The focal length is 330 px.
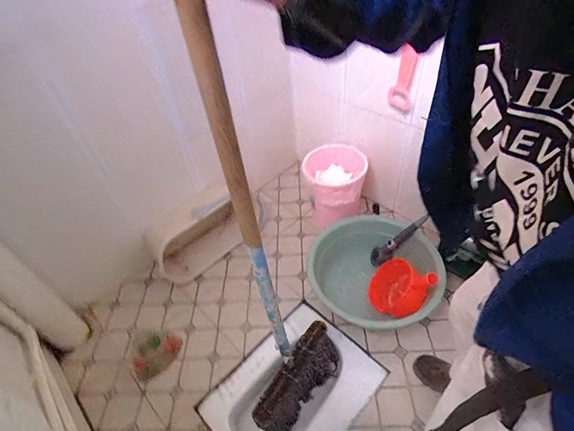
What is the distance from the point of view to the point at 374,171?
55.57 inches

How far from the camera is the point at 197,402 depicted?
1.043 m

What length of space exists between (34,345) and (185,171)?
2.453 feet

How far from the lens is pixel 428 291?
3.452ft

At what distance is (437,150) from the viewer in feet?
1.162

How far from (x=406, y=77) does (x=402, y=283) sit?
2.254 ft

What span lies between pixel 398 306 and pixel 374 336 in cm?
15.5

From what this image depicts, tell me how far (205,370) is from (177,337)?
0.164 metres

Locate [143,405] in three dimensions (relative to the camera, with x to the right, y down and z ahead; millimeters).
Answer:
(-440, 581, 1023)

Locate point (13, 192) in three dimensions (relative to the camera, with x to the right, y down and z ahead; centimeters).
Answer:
(-76.6, -6.3, 93.8)

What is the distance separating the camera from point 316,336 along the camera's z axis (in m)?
0.974

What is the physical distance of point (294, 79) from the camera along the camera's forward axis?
1383mm

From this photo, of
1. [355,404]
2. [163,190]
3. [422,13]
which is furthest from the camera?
[163,190]

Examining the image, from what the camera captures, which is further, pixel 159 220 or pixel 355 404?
pixel 159 220

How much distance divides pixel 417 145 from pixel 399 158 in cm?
8.8

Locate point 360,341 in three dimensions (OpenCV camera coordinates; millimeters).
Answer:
(250, 426, 1136)

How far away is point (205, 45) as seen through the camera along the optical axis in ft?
1.063

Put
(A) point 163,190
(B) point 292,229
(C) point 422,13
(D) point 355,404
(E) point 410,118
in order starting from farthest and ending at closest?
(B) point 292,229 → (A) point 163,190 → (E) point 410,118 → (D) point 355,404 → (C) point 422,13

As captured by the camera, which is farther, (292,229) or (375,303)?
(292,229)

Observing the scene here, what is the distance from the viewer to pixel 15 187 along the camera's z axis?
36.54 inches

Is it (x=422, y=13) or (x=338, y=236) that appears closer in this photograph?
(x=422, y=13)

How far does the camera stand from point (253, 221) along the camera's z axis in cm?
49.8

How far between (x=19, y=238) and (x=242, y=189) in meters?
0.948
